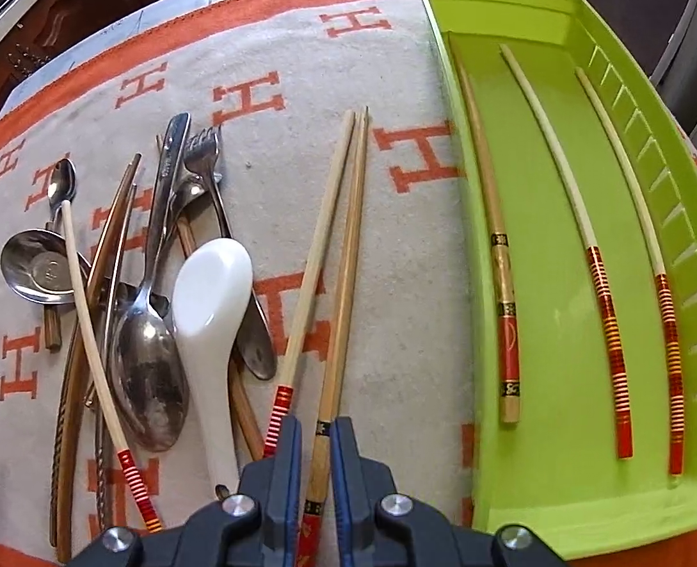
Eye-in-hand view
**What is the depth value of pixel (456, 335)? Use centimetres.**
15.0

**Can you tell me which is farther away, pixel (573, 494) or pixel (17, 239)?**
pixel (17, 239)

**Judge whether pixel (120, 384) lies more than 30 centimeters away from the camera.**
Nope.

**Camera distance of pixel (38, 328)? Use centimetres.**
18.0

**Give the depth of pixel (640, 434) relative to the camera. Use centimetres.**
12.0

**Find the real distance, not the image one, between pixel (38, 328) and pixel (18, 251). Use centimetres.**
4.9

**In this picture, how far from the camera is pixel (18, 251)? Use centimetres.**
16.6

